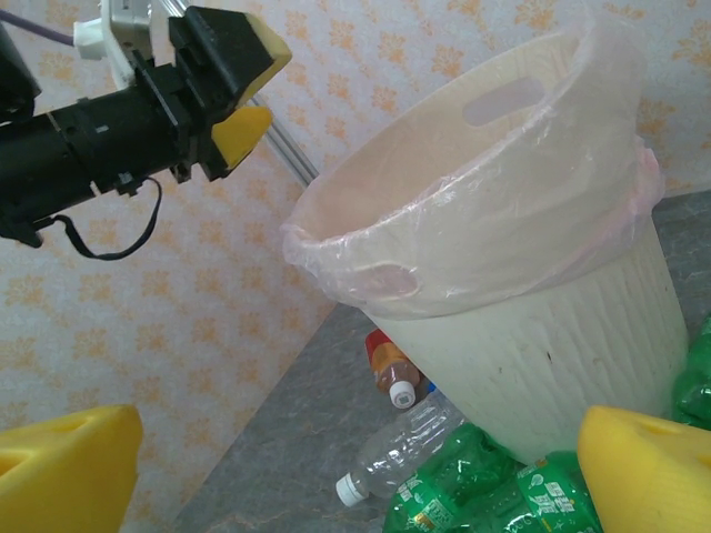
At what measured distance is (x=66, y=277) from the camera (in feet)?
2.263

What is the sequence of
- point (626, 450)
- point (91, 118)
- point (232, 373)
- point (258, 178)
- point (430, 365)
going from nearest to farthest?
1. point (626, 450)
2. point (91, 118)
3. point (430, 365)
4. point (232, 373)
5. point (258, 178)

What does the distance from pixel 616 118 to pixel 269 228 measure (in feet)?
2.531

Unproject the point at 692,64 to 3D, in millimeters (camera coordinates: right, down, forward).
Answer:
(382, -227, 495)

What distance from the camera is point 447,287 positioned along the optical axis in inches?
10.21

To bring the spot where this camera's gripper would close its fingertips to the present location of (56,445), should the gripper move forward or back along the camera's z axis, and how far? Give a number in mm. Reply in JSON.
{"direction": "back", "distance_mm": 22}

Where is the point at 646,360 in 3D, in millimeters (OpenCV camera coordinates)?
(209, 71, 314)

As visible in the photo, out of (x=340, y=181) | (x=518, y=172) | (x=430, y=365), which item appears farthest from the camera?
(x=340, y=181)

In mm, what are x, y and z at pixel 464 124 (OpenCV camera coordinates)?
(109, -144, 452)

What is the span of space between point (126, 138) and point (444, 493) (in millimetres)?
373

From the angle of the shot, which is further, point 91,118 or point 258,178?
point 258,178

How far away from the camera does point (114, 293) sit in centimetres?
73.2

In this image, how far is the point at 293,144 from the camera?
95.9 centimetres

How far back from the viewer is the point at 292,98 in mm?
875

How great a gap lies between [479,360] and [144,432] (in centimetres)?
66.3

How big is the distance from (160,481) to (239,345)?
0.869 feet

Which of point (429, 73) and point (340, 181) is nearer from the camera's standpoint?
point (340, 181)

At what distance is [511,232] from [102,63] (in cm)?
81.4

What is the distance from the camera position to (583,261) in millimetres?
259

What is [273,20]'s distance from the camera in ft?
2.517

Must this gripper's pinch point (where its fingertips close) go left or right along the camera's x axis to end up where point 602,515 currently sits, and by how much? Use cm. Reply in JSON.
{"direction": "right", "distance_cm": 4.8}

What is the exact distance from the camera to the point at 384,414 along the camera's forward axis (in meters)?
0.577

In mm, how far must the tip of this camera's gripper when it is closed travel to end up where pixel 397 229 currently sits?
161

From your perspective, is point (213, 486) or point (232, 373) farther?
point (232, 373)

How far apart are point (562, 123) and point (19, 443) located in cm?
24.4

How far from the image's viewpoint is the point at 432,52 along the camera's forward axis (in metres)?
0.652

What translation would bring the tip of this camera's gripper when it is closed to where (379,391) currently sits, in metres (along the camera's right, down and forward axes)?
(0.027, 0.149, 0.529)
